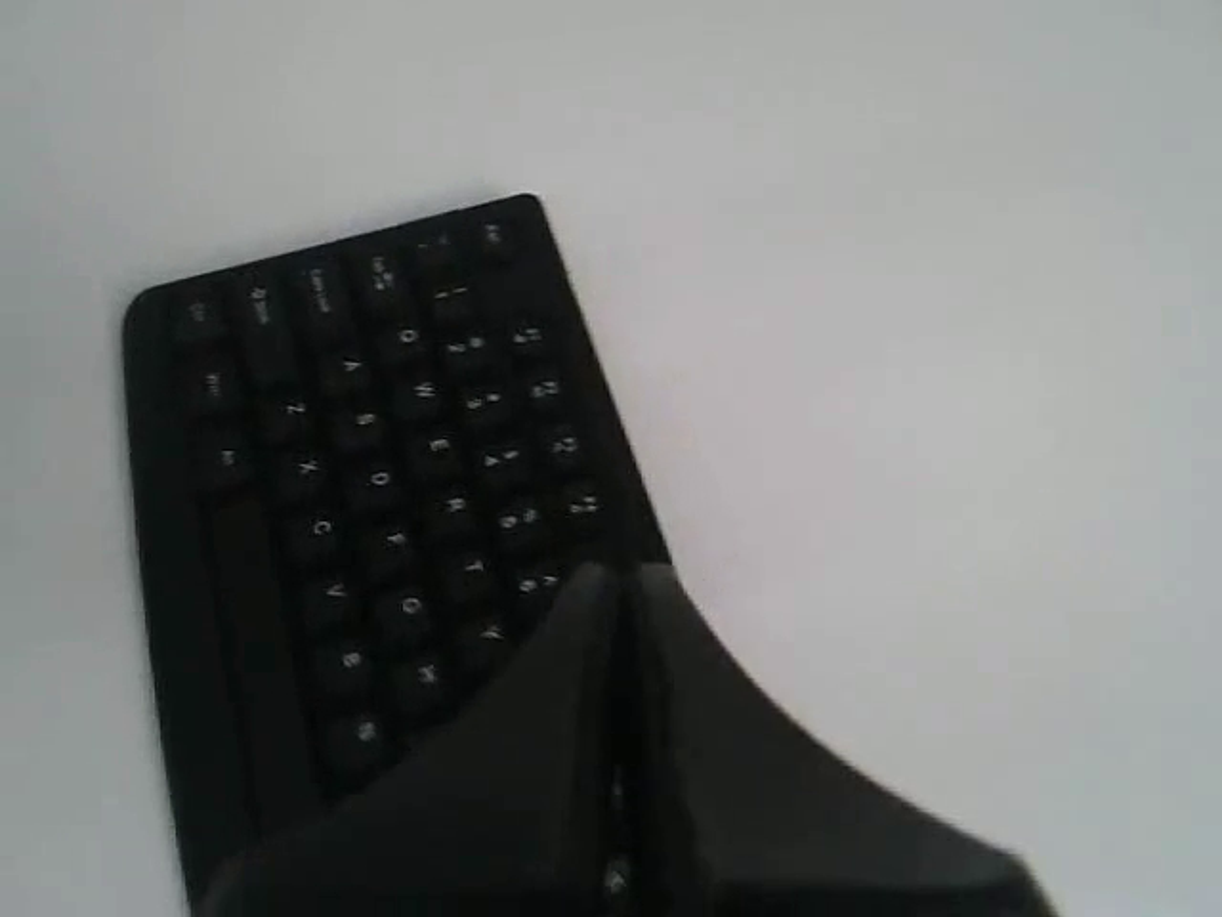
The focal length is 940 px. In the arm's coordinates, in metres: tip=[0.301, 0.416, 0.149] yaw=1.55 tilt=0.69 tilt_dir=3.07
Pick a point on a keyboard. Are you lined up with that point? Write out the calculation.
Keyboard: at (379, 447)
Where the gripper would land, going straight down: (579, 718)
Error right in the picture ~ -0.062 m
Error up in the picture ~ 0.075 m
Picture right, in the arm's axes = (cos(yaw), sin(yaw)) = (cos(1.55), sin(1.55)) = (0.021, 1.000)
Picture up, in the arm's axes = (-sin(yaw), cos(yaw)) = (-1.000, 0.021)
Move = error right * picture right + error up * picture up = -0.062 * (0.021, 1.000) + 0.075 * (-1.000, 0.021) = (-0.076, -0.060) m
Target = tip + move = (0.301, 0.416) + (-0.076, -0.060) = (0.225, 0.356) m
Distance to move = sqrt((-0.076)**2 + (-0.060)**2) = 0.097 m
Lined up (within 0.02 m)? 0.097 >= 0.02, so no
